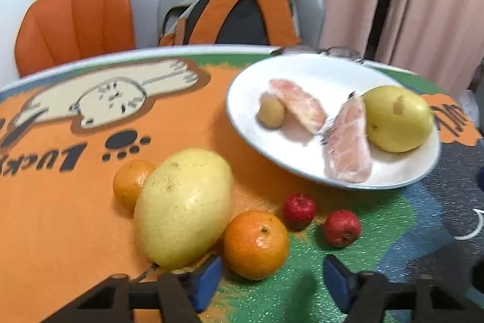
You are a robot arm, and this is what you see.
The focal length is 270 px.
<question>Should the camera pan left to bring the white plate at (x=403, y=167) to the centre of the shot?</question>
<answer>No.</answer>
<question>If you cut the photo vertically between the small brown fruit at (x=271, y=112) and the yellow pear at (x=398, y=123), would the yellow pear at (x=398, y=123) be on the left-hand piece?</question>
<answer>No.</answer>
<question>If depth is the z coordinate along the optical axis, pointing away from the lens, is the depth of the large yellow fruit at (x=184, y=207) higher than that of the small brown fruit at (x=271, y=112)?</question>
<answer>No.</answer>
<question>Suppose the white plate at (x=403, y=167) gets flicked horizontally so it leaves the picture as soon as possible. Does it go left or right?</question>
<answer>Right.</answer>
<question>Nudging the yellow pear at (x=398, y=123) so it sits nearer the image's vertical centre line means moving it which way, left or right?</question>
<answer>Left.</answer>
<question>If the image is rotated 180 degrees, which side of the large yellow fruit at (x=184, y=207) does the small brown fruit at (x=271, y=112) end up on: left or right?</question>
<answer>Left.</answer>
